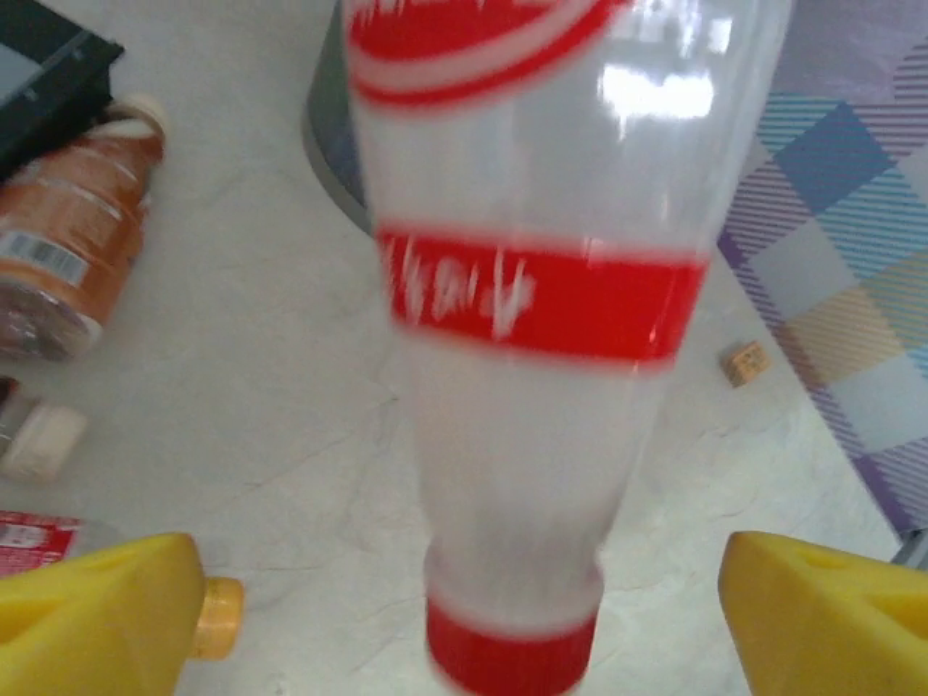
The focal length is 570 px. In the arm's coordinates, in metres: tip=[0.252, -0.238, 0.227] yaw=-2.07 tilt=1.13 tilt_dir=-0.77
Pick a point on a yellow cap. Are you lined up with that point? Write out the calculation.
Yellow cap: pixel (224, 602)
Where the gripper would land if lowered straight down: (216, 671)
Gap right in the image ≈ -0.011 m
Gap up in the image ≈ 0.019 m
Image right, in the arm's axes = (cos(yaw), sin(yaw)) = (cos(-2.07), sin(-2.07)) = (-0.479, -0.878)
Image up, in the arm's axes = (-sin(yaw), cos(yaw)) = (0.878, -0.479)
Move = gap right · image right + gap up · image up = -0.011 · (-0.479, -0.878) + 0.019 · (0.878, -0.479) = (0.022, 0.001) m
Goal = tip + move = (0.252, -0.238) + (0.022, 0.001) = (0.274, -0.237) m
Distance to move = √(0.022² + 0.001²) = 0.022 m
Lined up (within 0.02 m)? 0.022 ≥ 0.02, so no
